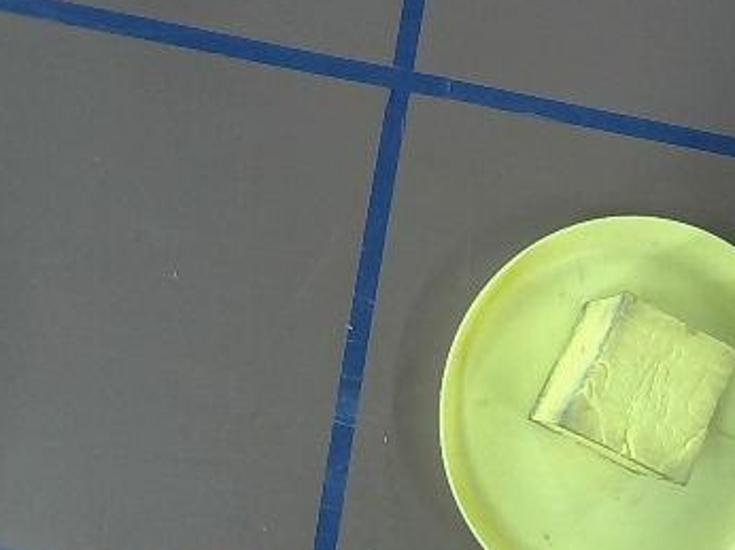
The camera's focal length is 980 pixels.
What width must the gripper clear to close on the yellow cube at (638, 389)?
[A] 117 mm
[B] 71 mm

B

Quick one: depth of the yellow cube at (638, 389)?
[A] 694 mm
[B] 401 mm
[C] 1198 mm

B

